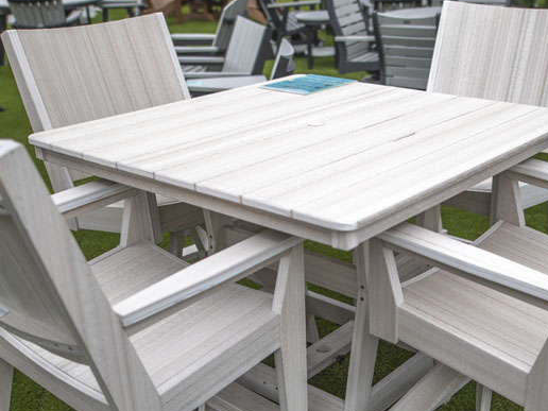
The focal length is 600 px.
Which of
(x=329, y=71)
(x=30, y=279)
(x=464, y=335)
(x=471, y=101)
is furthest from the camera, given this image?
(x=329, y=71)

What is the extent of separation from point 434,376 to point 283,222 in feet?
2.62

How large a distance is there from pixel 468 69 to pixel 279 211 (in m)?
1.52

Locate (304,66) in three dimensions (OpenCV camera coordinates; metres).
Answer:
(0.34, -1.55, 6.59)

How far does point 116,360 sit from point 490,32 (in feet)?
6.38

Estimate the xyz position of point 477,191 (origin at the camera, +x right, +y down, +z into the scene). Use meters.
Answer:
(0.69, -0.05, 1.97)

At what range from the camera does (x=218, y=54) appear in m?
3.60

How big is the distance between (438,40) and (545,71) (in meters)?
0.44

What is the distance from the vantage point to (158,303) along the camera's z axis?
1.03 meters

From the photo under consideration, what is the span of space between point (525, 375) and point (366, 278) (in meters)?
0.41

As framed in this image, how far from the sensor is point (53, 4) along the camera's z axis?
19.1 ft

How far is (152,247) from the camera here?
178 cm

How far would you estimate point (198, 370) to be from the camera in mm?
1212

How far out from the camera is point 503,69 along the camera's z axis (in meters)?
2.25

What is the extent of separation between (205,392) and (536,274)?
2.25 feet

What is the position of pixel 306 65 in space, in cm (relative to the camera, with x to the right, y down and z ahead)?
(37, -157, 662)

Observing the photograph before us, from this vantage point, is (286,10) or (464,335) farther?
(286,10)

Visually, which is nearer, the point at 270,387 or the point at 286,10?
the point at 270,387

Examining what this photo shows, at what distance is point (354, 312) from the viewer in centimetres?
189

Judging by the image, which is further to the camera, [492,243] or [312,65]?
[312,65]

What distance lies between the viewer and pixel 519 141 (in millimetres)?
1458

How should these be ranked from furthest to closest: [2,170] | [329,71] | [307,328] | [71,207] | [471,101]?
1. [329,71]
2. [307,328]
3. [471,101]
4. [71,207]
5. [2,170]

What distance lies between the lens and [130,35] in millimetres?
2214
